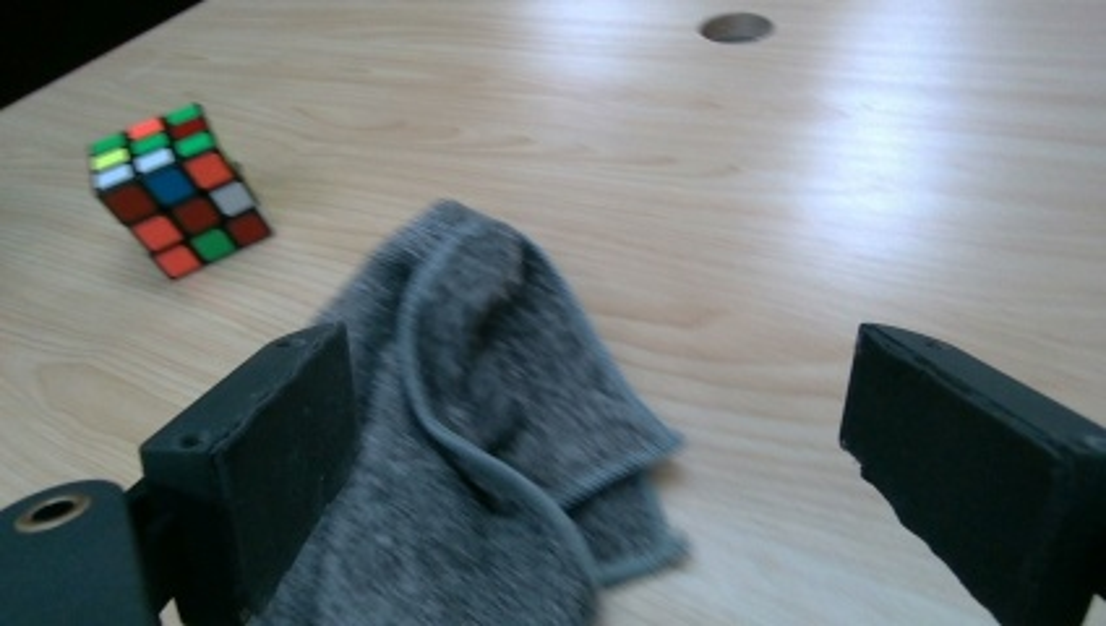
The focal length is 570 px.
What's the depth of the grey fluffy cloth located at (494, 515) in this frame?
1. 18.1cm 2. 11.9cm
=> 1
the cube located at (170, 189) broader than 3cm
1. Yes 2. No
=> 1
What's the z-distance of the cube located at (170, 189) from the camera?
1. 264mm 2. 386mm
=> 1
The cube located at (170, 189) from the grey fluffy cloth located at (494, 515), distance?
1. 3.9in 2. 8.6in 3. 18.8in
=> 2
